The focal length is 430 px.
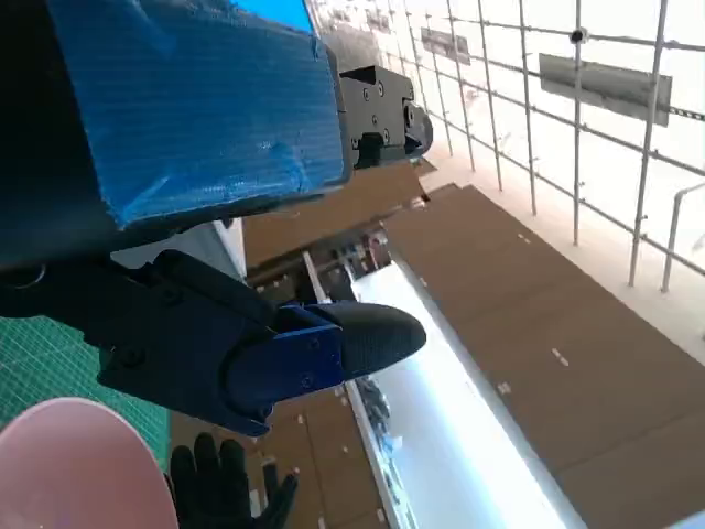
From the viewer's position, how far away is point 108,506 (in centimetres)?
32.9

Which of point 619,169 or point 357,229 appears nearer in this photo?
point 619,169

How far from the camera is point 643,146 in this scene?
2.775 m

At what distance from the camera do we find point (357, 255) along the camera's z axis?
442.1 cm

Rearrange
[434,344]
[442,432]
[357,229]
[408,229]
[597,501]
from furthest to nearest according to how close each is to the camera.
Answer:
[357,229] > [408,229] > [434,344] > [442,432] > [597,501]

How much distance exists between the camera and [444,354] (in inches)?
107.23

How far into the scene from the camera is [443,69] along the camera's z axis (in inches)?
184.72

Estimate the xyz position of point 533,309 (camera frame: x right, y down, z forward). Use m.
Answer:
(1.082, 0.249, 2.554)

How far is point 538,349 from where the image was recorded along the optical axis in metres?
2.313

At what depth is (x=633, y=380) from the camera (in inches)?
78.75

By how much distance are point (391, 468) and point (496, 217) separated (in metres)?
2.075

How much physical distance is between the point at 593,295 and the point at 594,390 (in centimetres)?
66.2

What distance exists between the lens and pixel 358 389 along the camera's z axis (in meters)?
2.638

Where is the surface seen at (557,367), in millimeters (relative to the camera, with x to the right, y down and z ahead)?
(1053, 511, 2187)

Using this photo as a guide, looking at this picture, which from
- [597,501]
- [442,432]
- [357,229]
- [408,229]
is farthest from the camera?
[357,229]

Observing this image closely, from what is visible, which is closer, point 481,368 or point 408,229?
point 481,368

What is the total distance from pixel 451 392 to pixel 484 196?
6.198 feet

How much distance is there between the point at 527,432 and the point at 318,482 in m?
1.010

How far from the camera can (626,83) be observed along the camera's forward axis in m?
2.707

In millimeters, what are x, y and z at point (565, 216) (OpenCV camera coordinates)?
(1828, -432, 3664)

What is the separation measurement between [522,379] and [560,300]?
609mm

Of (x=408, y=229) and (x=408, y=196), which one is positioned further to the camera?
(x=408, y=196)

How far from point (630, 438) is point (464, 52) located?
3741mm
